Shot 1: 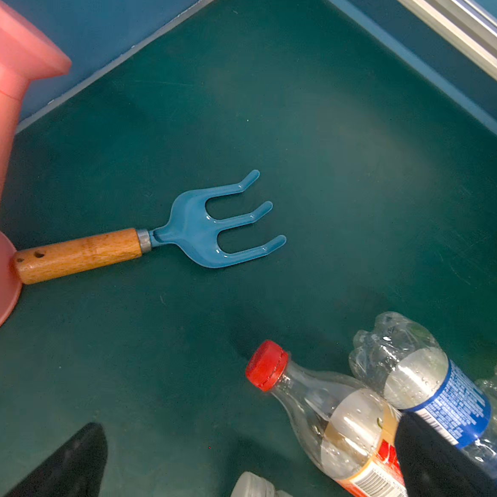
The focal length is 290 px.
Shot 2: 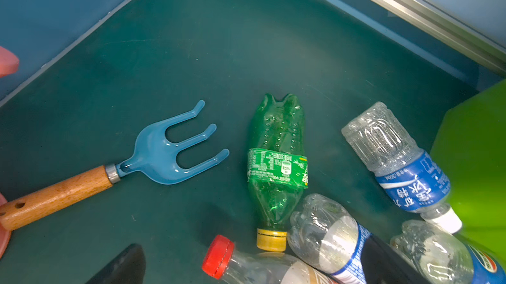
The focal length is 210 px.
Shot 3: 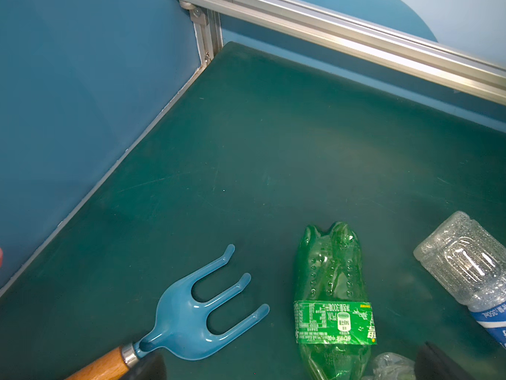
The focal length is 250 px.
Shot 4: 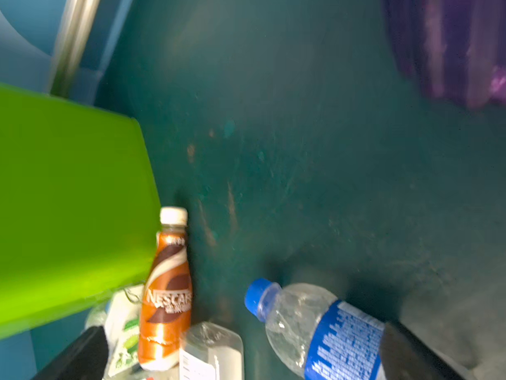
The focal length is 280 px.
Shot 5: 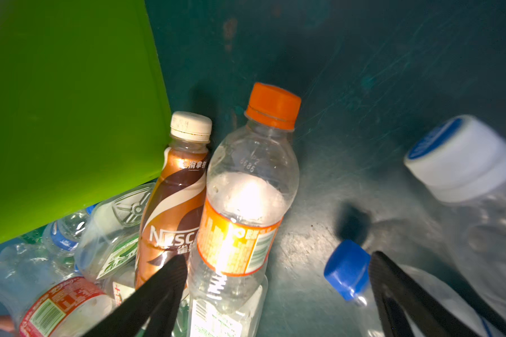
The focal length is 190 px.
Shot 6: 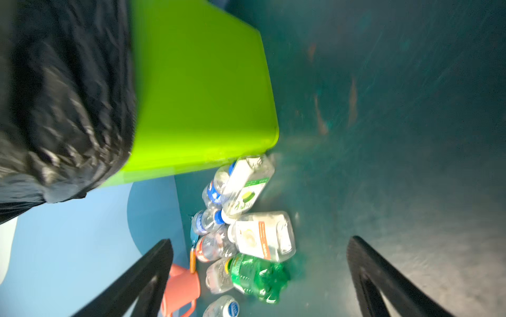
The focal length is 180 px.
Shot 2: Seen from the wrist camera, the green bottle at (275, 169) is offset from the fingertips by 2.9 centimeters right.
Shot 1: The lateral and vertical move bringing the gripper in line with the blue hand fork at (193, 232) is 4.2 centimeters left and 0.1 centimeters up.
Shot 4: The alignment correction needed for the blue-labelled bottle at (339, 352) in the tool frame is 6.8 centimeters right and 8.3 centimeters down.
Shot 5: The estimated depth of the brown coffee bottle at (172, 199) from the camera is 15.6 centimeters.
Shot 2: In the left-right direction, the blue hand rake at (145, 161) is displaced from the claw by 10.6 centimeters left.
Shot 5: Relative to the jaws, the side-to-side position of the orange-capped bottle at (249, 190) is 1.2 centimeters left.
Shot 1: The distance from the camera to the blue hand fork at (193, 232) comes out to 23.8 centimeters.
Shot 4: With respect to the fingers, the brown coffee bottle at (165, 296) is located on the left.
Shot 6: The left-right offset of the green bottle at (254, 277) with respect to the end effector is 0.3 centimeters right.
